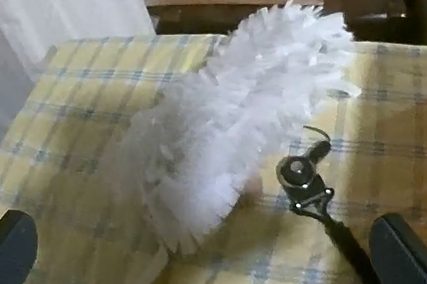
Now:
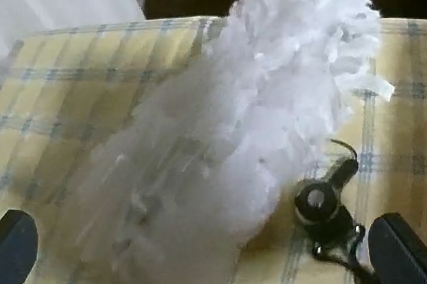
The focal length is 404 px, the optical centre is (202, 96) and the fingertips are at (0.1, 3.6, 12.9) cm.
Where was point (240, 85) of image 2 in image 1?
[243, 76]
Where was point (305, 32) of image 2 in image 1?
[292, 44]
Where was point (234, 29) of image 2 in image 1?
[240, 38]
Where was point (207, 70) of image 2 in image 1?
[218, 67]
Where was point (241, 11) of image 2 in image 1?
[247, 26]
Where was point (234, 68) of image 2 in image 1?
[239, 65]
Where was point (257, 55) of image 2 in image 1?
[257, 56]
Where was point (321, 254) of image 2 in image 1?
[299, 209]
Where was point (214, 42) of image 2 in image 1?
[225, 46]
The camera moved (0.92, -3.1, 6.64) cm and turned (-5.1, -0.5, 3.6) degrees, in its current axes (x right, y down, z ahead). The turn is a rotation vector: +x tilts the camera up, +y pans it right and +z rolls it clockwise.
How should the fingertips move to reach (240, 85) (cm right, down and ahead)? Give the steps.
In image 1: (243, 76)
Lens distortion: small
With the camera's turn undone = (243, 76) rotated by (5.1, 0.5, -3.6) degrees = (244, 37)
Parallax in y = 37 - 85 = -48 px
Pixels from centre = 37 - 96 = -59 px
Depth = (focal length * move down - pixels from centre * move ahead) / parallax = (404 * (-3.1) - (-59) * 6.64) / (-48) = (-1252.4 - (-391.76)) / (-48) = -860.64 / (-48) = 17.9 cm
Right of the camera = (x - centre x) * depth / focal length = (240 - 202) * 17.9 / 404 = 1.7 cm
Down from the camera = (y - centre y) * depth / focal length = (85 - 96) * 17.9 / 404 = -0.5 cm
From the fingertips = (right, down, depth) - fingertips = (1.7, -0.5, 17.9) - (0.1, 3.6, 12.9) = (1.6, -4.1, 5.0) cm
Between the fingers? no
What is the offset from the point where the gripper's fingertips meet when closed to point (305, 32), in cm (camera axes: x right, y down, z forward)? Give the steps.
In image 1: (292, 44)
Lens distortion: small
With the camera's turn undone = (292, 44) rotated by (5.1, 0.5, -3.6) degrees = (293, 1)
Parallax in y = 1 - 32 = -31 px
Pixels from centre = 1 - 96 = -95 px
Depth = (focal length * move down - pixels from centre * move ahead) / parallax = (404 * (-3.1) - (-95) * 6.64) / (-31) = (-1252.4 - (-630.8)) / (-31) = -621.6 / (-31) = 20.1 cm
Right of the camera: about 5.2 cm
Down from the camera: about -3.3 cm
From the fingertips = (right, down, depth) - fingertips = (5.2, -3.3, 20.1) - (0.1, 3.6, 12.9) = (5.1, -6.9, 7.2) cm
Between the fingers? no
